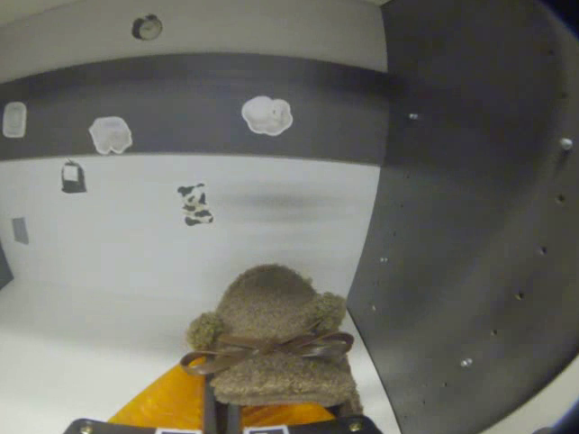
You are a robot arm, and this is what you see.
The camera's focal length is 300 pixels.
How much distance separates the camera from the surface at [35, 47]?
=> 172 mm.
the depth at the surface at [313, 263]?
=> 350 mm, roughly.
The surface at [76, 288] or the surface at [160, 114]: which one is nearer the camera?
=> The surface at [160, 114] is closer.
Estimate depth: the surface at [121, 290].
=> The depth is 320 mm.
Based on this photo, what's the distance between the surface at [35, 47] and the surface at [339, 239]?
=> I'd say 449 mm.
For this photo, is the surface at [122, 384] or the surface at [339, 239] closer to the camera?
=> The surface at [122, 384], it seems.
